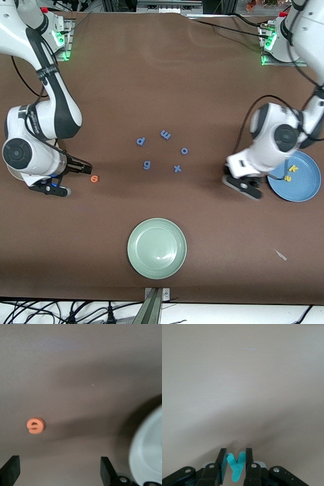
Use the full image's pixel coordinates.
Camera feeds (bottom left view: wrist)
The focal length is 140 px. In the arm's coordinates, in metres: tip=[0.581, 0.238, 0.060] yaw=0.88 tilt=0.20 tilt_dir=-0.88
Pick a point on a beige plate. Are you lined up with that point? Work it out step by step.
Beige plate: pixel (151, 448)
Going straight down, the gripper lands at: (64, 433)
Offset right in the image: about 0.141 m
Offset up in the image: about -0.023 m
Image right, in the arm's axes = (cos(yaw), sin(yaw)) = (cos(0.88), sin(0.88)) = (0.637, 0.771)
Image up, in the arm's axes = (-sin(yaw), cos(yaw)) = (-0.771, 0.637)
Move = offset right * image right + offset up * image up = 0.141 * (0.637, 0.771) + (-0.023) * (-0.771, 0.637) = (0.108, 0.094) m
Goal = tip + move = (0.581, 0.238) + (0.108, 0.094) = (0.689, 0.332) m
Distance to move = sqrt(0.108^2 + 0.094^2) = 0.143 m
Lined up (within 0.02 m)? 0.143 >= 0.02, so no
